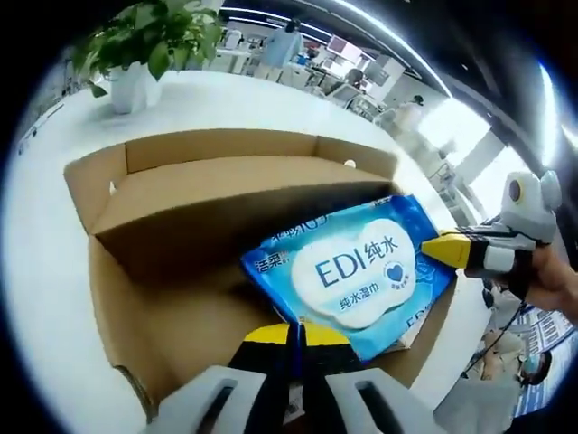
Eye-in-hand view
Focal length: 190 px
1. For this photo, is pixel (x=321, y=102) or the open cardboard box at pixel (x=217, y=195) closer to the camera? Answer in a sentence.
Comparing pixel (x=321, y=102) with the open cardboard box at pixel (x=217, y=195), the nearer to the camera is the open cardboard box at pixel (x=217, y=195).
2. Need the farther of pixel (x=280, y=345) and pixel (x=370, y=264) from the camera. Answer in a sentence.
Comparing pixel (x=370, y=264) and pixel (x=280, y=345), the more distant object is pixel (x=370, y=264).
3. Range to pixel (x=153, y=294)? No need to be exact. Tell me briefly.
Measured from the camera, pixel (x=153, y=294) is 12 cm away.
